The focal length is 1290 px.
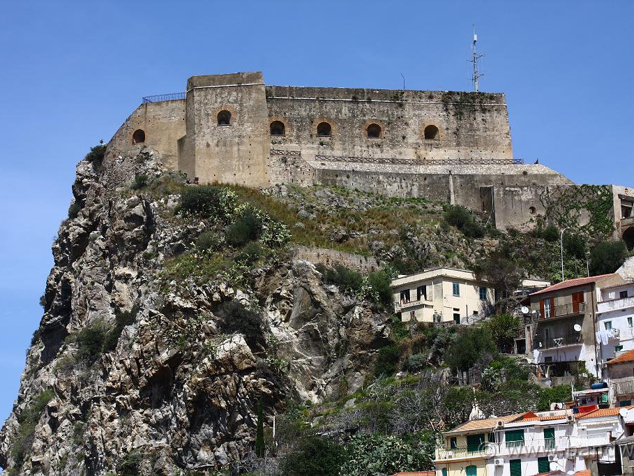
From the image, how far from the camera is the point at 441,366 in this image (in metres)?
60.8

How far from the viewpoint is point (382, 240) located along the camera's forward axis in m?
71.4

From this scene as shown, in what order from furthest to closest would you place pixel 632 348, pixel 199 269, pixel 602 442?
pixel 199 269
pixel 632 348
pixel 602 442

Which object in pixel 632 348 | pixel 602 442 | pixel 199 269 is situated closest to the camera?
pixel 602 442

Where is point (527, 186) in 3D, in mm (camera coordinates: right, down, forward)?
(12459, -3032, 76336)

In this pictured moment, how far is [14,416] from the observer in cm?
7647

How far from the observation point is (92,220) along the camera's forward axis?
7760cm

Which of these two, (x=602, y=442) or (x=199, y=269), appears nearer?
(x=602, y=442)

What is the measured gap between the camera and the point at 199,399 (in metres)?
61.2

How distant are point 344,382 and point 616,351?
43.7 ft

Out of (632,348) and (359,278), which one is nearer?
(632,348)

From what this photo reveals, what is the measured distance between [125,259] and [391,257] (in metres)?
15.0

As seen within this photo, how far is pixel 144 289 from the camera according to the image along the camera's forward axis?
2669 inches

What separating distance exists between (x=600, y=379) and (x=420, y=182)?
24845mm

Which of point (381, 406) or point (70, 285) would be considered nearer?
point (381, 406)

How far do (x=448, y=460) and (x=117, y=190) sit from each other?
34.1 metres

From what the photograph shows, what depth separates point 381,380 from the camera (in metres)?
61.5

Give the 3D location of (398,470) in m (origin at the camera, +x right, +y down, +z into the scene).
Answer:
(3.41, 9.68, 53.88)

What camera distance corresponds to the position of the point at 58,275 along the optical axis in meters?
79.8

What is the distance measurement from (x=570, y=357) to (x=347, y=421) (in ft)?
34.2

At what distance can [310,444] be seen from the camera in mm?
55281

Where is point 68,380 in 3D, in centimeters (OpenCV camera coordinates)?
(-1346, 771, 6972)

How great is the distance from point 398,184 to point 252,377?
20.6m
